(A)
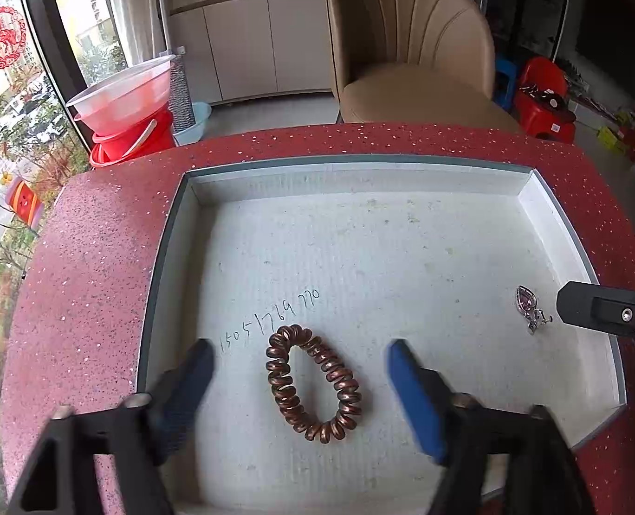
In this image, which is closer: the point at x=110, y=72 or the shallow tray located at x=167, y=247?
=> The shallow tray located at x=167, y=247, it seems.
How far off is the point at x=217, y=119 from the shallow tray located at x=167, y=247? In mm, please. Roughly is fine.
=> 1408 mm or so.
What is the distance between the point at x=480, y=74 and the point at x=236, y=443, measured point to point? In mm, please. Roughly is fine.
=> I get 959 mm.
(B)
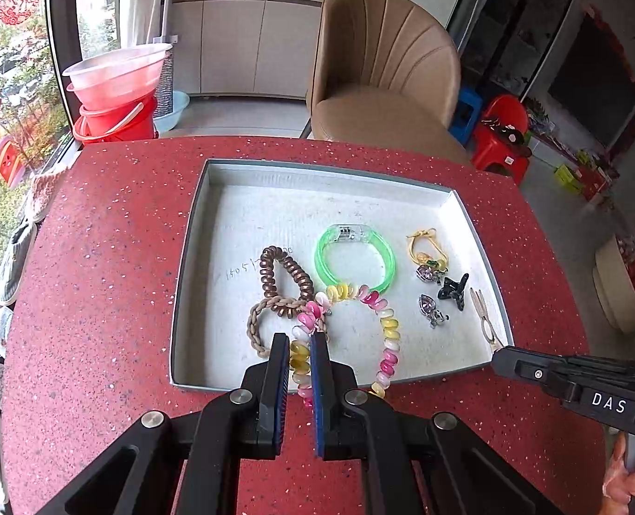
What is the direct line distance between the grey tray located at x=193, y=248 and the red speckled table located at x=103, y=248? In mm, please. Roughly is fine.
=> Estimated: 101 mm.
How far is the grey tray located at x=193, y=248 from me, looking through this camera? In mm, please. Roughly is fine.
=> Close to 219 mm.
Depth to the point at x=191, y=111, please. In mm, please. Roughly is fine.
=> It's 1270 mm away.
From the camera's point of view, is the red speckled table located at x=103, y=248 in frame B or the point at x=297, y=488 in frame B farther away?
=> I think the red speckled table located at x=103, y=248 in frame B.
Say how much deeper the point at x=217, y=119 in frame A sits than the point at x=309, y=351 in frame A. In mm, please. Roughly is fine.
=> The point at x=217, y=119 in frame A is farther by 1151 mm.
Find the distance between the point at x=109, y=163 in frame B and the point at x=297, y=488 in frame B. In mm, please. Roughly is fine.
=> roughly 394 mm
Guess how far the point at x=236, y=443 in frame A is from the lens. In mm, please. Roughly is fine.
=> Close to 120 mm.
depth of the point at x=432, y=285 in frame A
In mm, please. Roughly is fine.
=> Somewhere near 169 mm.
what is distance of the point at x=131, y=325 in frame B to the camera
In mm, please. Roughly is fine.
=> 188 mm from the camera.
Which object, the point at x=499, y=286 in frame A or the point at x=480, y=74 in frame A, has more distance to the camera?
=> The more distant is the point at x=480, y=74 in frame A.
